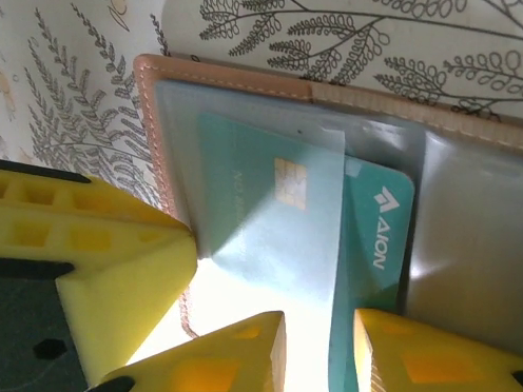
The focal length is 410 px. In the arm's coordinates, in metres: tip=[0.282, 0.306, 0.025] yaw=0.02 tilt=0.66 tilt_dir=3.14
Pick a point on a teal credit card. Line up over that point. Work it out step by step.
Teal credit card: pixel (376, 236)
Spot straight below the gripper: (334, 317)
Gap right in the image: about 0.010 m
Gap up in the image: about 0.026 m
Image right, in the arm's axes = (cos(yaw), sin(yaw)) = (cos(0.02), sin(0.02)) = (1.000, 0.020)
Image up, in the arm's axes = (-sin(yaw), cos(yaw)) = (-0.020, 1.000)
Move = gap right * image right + gap up * image up = 0.010 * (1.000, 0.020) + 0.026 * (-0.020, 1.000) = (0.009, 0.026) m
Target = tip + move = (0.282, 0.306) + (0.009, 0.026) = (0.291, 0.332) m
Distance to move = sqrt(0.009^2 + 0.026^2) = 0.028 m
Lined up before the move (within 0.02 m)? 0.028 >= 0.02, so no
